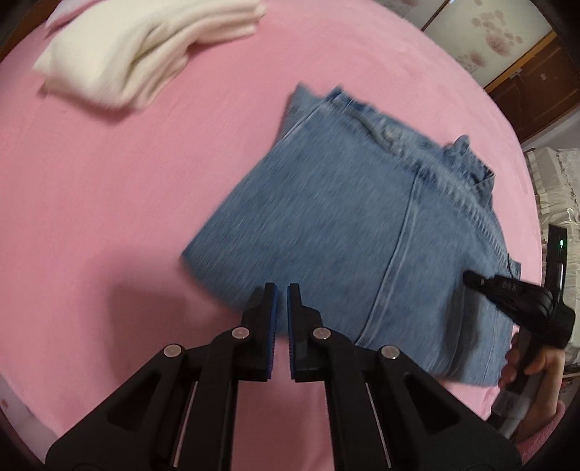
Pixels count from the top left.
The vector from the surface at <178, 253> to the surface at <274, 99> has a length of 18.4 cm.
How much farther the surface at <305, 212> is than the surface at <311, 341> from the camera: 8.9 cm.
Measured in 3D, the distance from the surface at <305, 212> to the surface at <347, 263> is 4.9 cm.
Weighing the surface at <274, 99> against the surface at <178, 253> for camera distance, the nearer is the surface at <178, 253>.
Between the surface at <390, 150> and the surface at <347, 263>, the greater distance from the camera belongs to the surface at <390, 150>.
